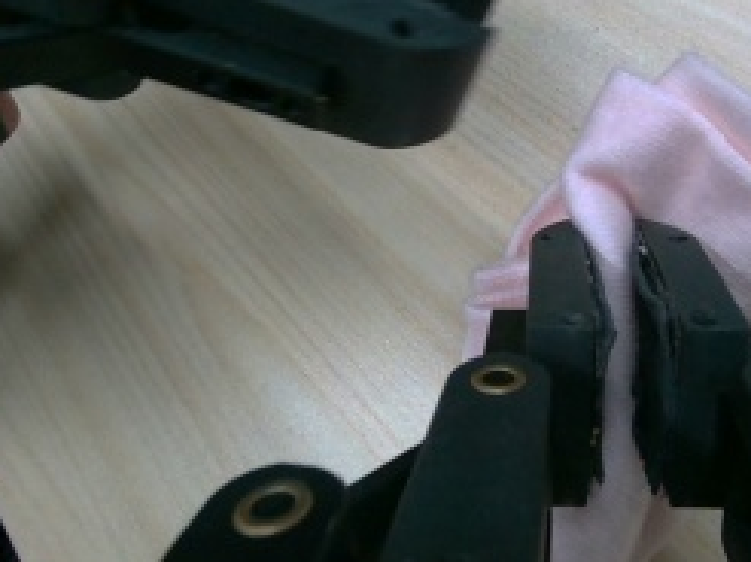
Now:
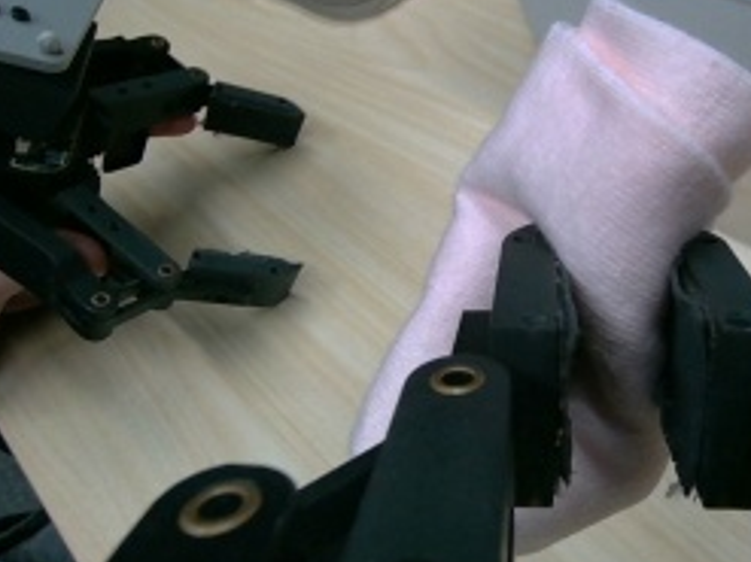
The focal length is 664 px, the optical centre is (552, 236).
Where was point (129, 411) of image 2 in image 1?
[130, 390]
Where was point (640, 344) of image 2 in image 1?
moved
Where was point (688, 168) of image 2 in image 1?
moved
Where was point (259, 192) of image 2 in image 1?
hidden
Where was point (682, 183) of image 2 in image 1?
moved
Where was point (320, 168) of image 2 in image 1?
out of view
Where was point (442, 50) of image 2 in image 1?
out of view
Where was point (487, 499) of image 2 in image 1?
on the gripper
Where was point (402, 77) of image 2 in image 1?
out of view
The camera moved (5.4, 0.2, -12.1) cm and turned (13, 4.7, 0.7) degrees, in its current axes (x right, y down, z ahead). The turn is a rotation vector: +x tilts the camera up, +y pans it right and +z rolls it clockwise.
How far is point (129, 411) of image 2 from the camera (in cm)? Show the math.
Same point in image 1: (130, 390)
Lens distortion: small
Without the rotation = (130, 390) rotated by (-13, -4.7, -0.7) degrees = (9, 583)
Disparity in y = 583 − 411 = 172 px
Pixels from centre = 583 − 236 = 347 px
Depth = (focal length × move down − pixels from centre × move ahead) ÷ disparity = (664 × 0.2 − 347 × (-12.1)) ÷ 172 = (132.8 − (-4198.7)) ÷ 172 = 4331.5 ÷ 172 = 25.2 cm
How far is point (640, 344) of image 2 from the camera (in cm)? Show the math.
Same point in image 1: it moved, so can't triangulate
Estimated depth ≈ 9.1 cm
